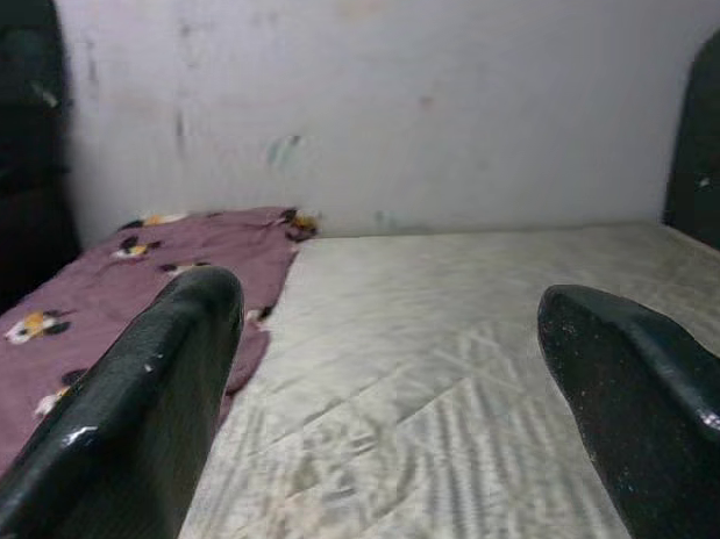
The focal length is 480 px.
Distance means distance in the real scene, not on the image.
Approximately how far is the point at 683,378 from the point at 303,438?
63.0 centimetres

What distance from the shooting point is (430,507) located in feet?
1.731

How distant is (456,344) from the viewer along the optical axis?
0.839m

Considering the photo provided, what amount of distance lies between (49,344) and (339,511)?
66.7 cm

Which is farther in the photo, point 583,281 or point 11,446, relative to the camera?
point 583,281

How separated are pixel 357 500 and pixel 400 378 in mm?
241

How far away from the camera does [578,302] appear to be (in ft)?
0.280

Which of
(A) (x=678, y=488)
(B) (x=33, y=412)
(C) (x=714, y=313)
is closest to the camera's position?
(A) (x=678, y=488)

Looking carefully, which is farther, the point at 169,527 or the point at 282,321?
the point at 282,321

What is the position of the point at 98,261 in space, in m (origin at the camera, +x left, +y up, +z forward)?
(0.672, 0.020, 1.219)

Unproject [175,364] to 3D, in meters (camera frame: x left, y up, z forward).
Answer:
(0.026, -0.013, 0.068)

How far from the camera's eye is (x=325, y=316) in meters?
0.956

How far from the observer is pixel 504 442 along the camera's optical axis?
61.5cm

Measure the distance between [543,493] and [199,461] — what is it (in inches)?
22.02

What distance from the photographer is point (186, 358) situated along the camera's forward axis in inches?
2.81

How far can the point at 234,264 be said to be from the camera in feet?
3.866

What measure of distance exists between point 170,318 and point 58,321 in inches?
41.93

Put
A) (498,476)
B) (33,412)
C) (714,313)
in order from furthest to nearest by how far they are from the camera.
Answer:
(714,313) → (33,412) → (498,476)

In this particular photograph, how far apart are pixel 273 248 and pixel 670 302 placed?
0.920 meters

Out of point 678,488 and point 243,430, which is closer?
point 678,488

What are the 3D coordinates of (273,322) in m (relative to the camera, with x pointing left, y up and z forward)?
(0.171, -0.105, 0.946)

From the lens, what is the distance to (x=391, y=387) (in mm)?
736

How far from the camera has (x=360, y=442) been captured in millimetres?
630
